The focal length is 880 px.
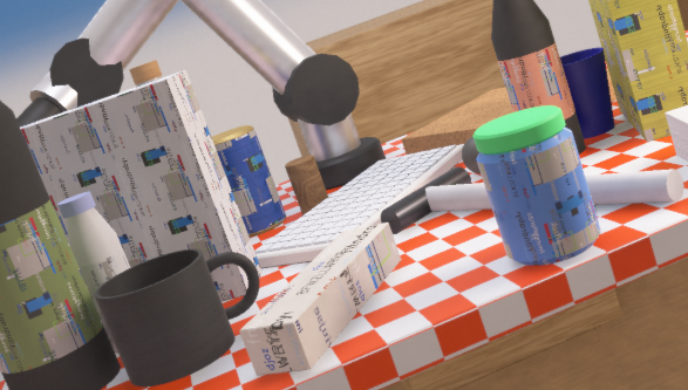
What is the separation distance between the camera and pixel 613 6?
0.835 meters

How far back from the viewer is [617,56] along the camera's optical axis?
893 millimetres

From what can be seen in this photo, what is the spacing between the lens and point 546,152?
24.67 inches

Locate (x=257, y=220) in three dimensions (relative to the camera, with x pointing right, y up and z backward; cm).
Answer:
(-10.1, -3.0, -103.1)

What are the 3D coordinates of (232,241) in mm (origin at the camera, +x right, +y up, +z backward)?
(-104, -44, -825)

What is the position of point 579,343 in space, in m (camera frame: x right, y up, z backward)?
(0.622, -0.393, -2.363)

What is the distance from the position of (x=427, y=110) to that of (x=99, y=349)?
5.196ft

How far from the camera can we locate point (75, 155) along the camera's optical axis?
0.817 meters

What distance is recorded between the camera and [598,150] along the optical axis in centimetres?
89.8

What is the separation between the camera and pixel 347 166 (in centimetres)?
113.1

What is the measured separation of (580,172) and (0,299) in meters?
0.449

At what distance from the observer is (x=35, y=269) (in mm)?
686

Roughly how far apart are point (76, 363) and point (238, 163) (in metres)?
0.367

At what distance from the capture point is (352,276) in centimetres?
69.1

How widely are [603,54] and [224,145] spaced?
42.7 centimetres

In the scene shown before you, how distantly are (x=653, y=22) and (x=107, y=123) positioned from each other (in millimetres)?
517

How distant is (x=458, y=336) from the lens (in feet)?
2.047
